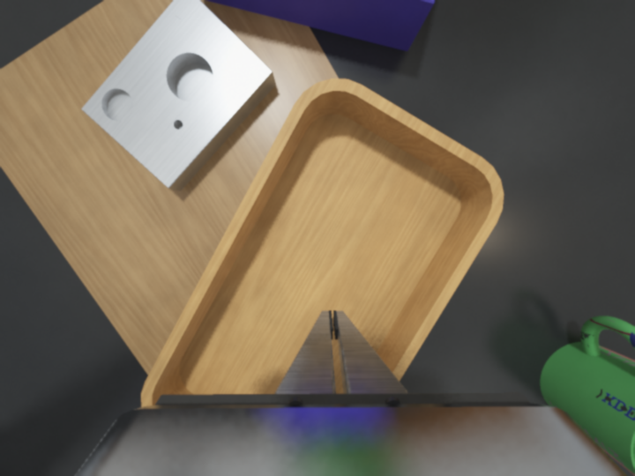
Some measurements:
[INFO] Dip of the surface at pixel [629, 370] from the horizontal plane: 89 deg
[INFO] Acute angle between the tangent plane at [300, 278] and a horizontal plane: 0 deg
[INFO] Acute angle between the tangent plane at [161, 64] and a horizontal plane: 0 deg
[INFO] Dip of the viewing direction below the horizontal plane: 86 deg
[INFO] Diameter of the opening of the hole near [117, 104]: 24 millimeters
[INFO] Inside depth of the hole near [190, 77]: 12 millimeters
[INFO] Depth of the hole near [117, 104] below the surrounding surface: 5 millimeters
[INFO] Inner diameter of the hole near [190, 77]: 36 millimeters
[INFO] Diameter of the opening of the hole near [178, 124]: 7 millimeters
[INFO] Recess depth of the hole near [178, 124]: 6 millimeters
